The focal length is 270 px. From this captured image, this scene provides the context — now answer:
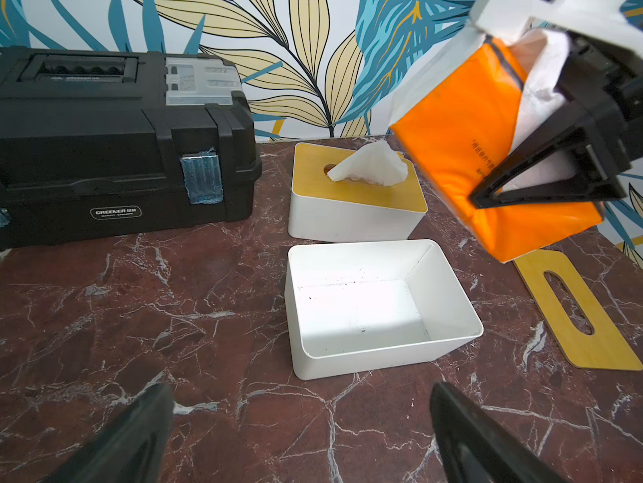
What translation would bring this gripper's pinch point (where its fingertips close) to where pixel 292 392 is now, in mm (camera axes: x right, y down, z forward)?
(-29, 120, 229)

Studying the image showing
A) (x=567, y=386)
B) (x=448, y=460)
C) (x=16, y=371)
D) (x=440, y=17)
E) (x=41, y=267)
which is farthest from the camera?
(x=440, y=17)

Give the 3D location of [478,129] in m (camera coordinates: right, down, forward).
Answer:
(0.105, -0.070, 0.191)

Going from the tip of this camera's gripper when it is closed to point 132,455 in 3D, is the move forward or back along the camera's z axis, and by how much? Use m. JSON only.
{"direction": "back", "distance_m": 0.025}

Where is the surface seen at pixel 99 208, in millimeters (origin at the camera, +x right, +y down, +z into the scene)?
(-299, -41, 339)

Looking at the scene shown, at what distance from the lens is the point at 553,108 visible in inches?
7.08

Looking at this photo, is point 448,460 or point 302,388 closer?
point 448,460

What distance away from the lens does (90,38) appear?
39.9 centimetres

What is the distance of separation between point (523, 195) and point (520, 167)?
2.1cm

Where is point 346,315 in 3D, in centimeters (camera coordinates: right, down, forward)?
(3.4, 10.1, 39.8)

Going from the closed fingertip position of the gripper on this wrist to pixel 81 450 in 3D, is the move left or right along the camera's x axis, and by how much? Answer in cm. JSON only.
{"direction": "left", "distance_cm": 5.1}

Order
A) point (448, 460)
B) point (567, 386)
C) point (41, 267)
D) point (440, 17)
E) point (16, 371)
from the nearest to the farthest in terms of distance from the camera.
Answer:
point (448, 460)
point (16, 371)
point (41, 267)
point (567, 386)
point (440, 17)

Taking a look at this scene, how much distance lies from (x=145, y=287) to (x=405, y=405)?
1.225 feet

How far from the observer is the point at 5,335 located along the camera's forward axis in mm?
289

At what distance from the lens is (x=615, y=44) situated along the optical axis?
0.556 feet

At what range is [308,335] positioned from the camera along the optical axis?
0.368 metres

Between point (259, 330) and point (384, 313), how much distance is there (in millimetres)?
186

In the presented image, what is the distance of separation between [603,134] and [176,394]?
1.338ft

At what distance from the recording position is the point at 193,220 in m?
0.418

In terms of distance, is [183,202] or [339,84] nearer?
[183,202]

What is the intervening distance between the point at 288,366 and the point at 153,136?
306 mm

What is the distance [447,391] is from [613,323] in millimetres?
611

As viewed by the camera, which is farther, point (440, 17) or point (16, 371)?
point (440, 17)

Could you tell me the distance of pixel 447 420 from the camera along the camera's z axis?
8.9cm

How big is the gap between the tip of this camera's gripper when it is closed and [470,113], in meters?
0.192

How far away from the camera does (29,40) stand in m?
0.374

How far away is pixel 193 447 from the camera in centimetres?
27.3
